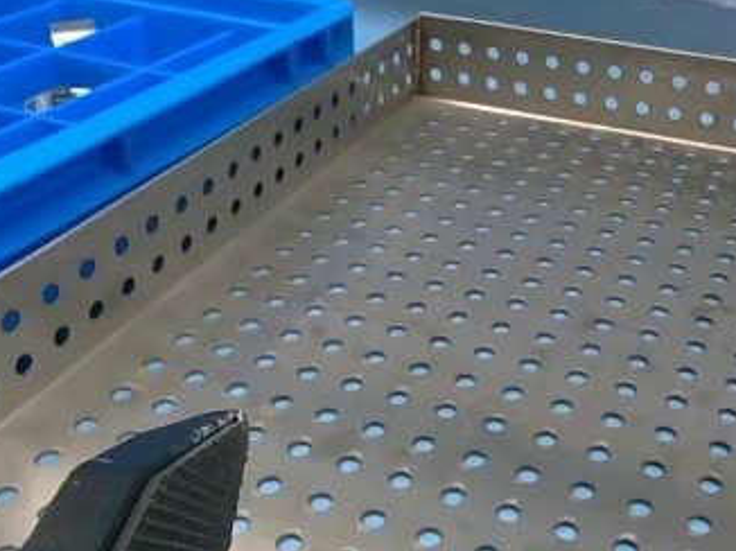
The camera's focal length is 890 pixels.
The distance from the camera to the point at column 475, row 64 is 47cm.
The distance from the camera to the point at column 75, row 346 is 30cm.
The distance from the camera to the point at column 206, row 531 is 9cm.
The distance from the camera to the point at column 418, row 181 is 41cm.
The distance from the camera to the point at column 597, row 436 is 26cm.
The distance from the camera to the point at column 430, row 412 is 27cm.
